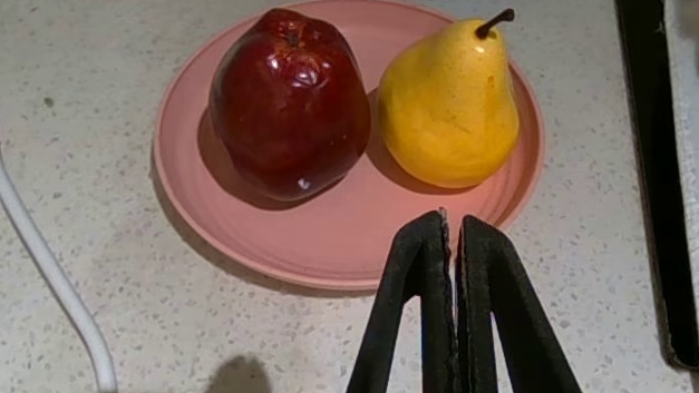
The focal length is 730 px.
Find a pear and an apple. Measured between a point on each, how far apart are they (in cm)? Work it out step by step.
Pear: pixel (447, 98), depth ≈ 32.1 cm
Apple: pixel (289, 106), depth ≈ 30.8 cm
Gap across the image ≈ 6.9 cm
Depth gap = 32.1 − 30.8 = 1.3 cm
Total distance = √(gap across the image² + depth gap²) = √(6.9² + 1.3²) = 7.0 cm
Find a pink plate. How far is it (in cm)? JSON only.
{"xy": [313, 243], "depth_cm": 34.0}
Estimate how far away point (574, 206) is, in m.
0.36
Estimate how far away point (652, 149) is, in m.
0.38
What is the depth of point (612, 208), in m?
0.36
